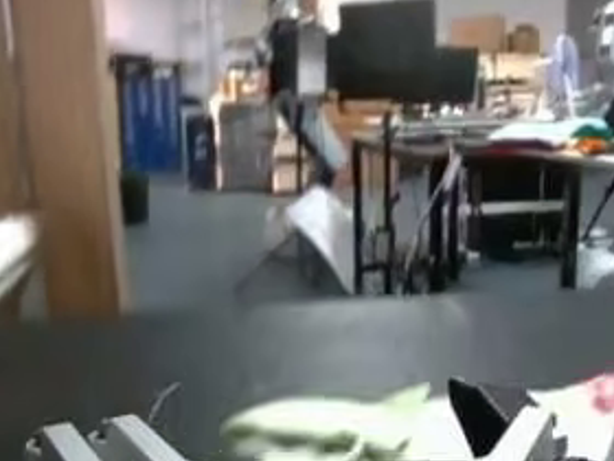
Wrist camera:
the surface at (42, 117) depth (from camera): 129 centimeters.
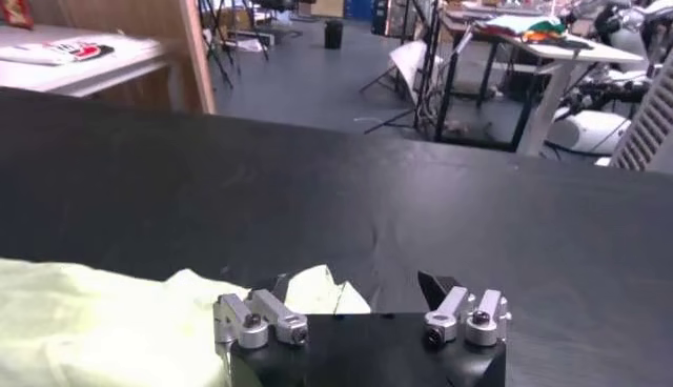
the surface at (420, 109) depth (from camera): 223 centimeters.
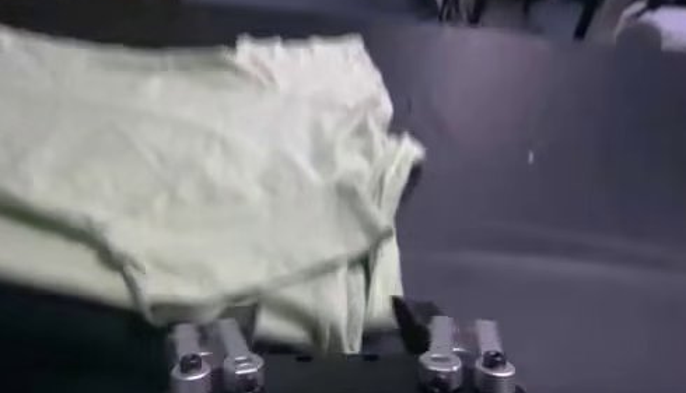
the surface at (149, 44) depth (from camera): 60 centimeters.
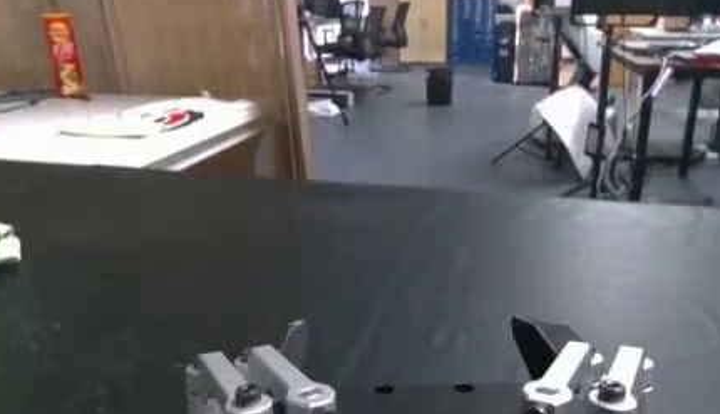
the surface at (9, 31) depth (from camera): 185 centimeters.
